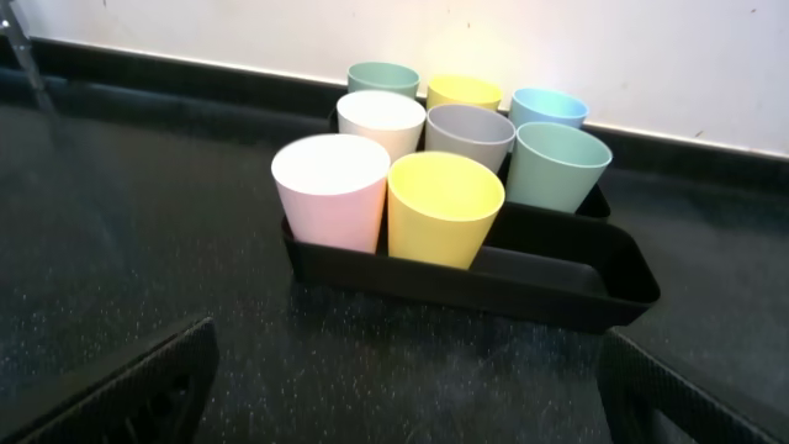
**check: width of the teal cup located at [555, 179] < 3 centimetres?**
No

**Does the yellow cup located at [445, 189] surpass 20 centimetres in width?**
No

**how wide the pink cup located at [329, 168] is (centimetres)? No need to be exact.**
Approximately 7 centimetres

